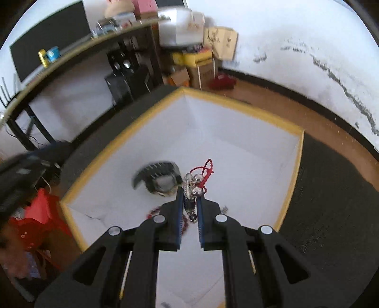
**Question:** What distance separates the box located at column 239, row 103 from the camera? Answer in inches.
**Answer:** 8.8 inches

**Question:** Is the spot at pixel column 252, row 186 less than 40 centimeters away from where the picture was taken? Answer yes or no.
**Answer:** Yes

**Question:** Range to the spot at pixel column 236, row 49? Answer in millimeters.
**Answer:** 1149 millimeters

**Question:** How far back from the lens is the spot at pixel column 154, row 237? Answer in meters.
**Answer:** 0.065 meters

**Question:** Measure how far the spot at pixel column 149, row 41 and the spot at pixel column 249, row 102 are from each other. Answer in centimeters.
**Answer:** 93.4 centimeters

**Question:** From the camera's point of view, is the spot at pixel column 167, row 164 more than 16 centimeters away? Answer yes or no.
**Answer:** Yes

